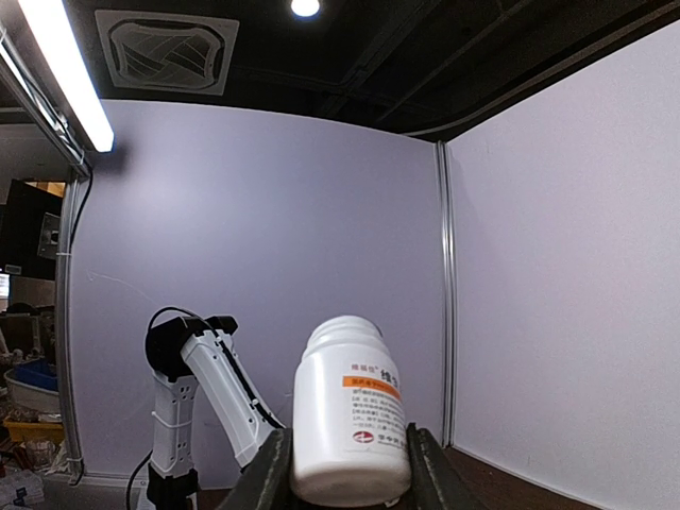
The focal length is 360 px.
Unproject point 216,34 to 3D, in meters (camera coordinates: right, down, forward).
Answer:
(-0.817, -1.378, 1.898)

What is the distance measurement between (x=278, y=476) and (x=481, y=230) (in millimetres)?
967

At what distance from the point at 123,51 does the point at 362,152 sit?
205.4 cm

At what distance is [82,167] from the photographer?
63.1 centimetres

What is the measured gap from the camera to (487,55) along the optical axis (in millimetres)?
2684

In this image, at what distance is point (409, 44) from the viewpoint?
258.9 cm

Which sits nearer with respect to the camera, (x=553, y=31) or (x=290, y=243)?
(x=290, y=243)

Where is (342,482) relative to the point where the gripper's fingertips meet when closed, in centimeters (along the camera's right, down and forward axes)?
(-0.2, 0.0, -1.8)

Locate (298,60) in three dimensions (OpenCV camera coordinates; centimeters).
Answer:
(-38.8, -157.7, 266.0)

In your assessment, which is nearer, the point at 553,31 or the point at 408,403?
the point at 408,403

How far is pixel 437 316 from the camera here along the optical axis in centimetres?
103.1

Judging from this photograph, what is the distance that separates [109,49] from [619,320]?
2.85 metres

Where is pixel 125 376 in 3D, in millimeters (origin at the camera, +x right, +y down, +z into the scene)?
(-493, 279, 674)

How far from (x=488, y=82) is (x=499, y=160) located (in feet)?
8.24

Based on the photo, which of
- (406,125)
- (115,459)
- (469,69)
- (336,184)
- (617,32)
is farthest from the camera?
(406,125)

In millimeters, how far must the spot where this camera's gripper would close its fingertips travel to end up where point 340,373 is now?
21

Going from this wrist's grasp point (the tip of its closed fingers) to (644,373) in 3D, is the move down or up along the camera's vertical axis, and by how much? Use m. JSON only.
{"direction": "down", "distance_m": 0.170}

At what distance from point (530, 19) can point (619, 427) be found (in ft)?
9.53

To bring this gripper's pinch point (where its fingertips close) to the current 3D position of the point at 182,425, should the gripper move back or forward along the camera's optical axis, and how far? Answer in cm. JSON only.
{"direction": "forward", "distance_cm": 38.7}

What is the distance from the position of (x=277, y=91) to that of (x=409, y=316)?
2911 mm

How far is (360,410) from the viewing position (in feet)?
0.28

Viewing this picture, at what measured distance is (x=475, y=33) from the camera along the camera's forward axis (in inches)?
93.62

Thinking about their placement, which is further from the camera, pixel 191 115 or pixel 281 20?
pixel 281 20

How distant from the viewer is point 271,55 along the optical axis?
101.11 inches

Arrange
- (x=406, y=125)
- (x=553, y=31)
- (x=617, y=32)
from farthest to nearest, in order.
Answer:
(x=406, y=125)
(x=553, y=31)
(x=617, y=32)

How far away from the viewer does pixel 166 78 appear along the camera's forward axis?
2.19m

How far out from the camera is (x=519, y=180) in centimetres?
82.0
